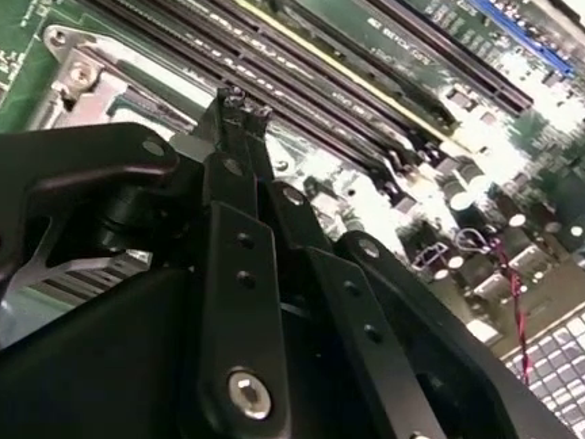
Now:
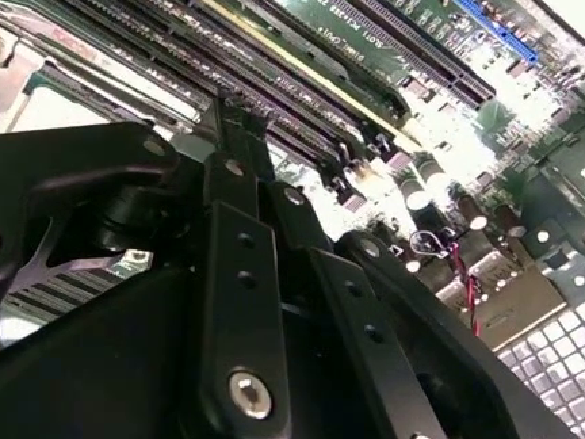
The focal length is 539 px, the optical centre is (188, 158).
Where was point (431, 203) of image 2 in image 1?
[473, 203]
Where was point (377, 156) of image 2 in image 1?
[425, 162]
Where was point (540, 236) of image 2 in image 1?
[574, 231]
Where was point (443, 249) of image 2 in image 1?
[485, 245]
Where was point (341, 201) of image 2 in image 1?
[394, 203]
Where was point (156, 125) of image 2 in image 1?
hidden
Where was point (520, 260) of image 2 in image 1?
[556, 254]
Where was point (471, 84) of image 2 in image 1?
[512, 95]
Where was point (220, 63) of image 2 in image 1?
[282, 81]
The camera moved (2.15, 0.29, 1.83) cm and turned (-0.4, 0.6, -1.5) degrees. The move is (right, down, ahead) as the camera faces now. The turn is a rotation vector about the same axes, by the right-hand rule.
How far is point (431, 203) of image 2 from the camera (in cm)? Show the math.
In image 1: (473, 203)
Lens distortion: small
Without the rotation = (473, 203) rotated by (0.4, -0.6, 1.5) degrees = (464, 206)
Parallax in x = 464 - 431 = 33 px
Pixels from centre = 464 - 188 = 276 px
Depth = (focal length * move right - pixels from centre * move ahead) / parallax = (539 * 2.15 - 276 * 1.83) / 33 = (1158.85 - 505.08) / 33 = 653.77 / 33 = 19.8 cm
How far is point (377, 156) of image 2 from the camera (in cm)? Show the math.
In image 1: (425, 162)
Lens distortion: small
Without the rotation = (425, 162) rotated by (0.4, -0.6, 1.5) degrees = (418, 164)
Parallax in x = 418 - 377 = 41 px
Pixels from centre = 418 - 188 = 230 px
Depth = (focal length * move right - pixels from centre * move ahead) / parallax = (539 * 2.15 - 230 * 1.83) / 41 = (1158.85 - 420.9) / 41 = 737.95 / 41 = 18.0 cm
